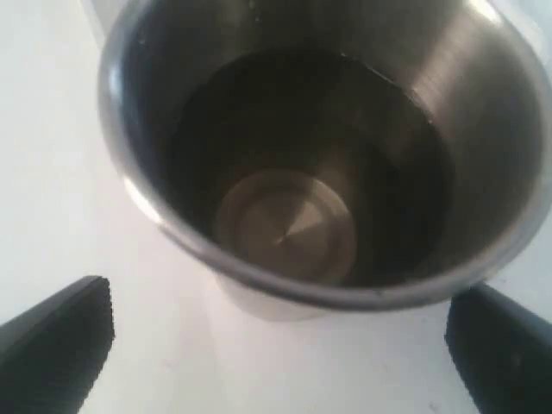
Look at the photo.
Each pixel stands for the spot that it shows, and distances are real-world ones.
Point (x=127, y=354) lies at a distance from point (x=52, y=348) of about 0.093 m.
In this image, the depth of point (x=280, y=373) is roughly 0.178 m.
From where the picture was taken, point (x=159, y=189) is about 0.079 m away.
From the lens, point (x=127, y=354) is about 0.176 m away.
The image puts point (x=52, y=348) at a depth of 0.090 m.
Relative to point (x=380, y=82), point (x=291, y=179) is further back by 0.061 m.
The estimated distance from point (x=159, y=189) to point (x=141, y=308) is 0.122 m.
